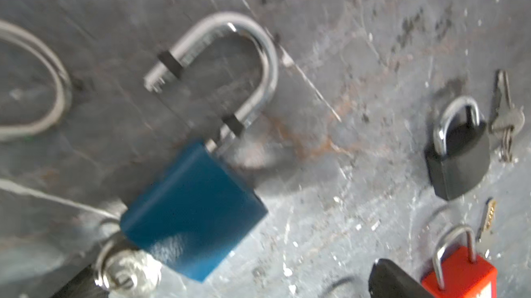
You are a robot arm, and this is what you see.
**If you guide a person sharing the camera's view toward the small black padlock at pixel (459, 152) by clock directions, with 12 straight ahead, is it closer to 3 o'clock or 9 o'clock?**
3 o'clock

**If the camera may only move in a straight line, which of the key at pixel (507, 125) or the blue padlock at pixel (198, 210) is the longer trip to bump?**
the key

**If the arm picks up objects in order from the right of the image to the left, which does it grab first, the blue padlock at pixel (198, 210) or the small black padlock at pixel (459, 152)?**
the small black padlock

**Would a right-to-left scan of this photo reach the key at pixel (507, 125) before the blue padlock at pixel (198, 210)?**
yes

**In which direction, left or right, would the key at pixel (507, 125) travel across the frame if it were brought toward the middle?**
left

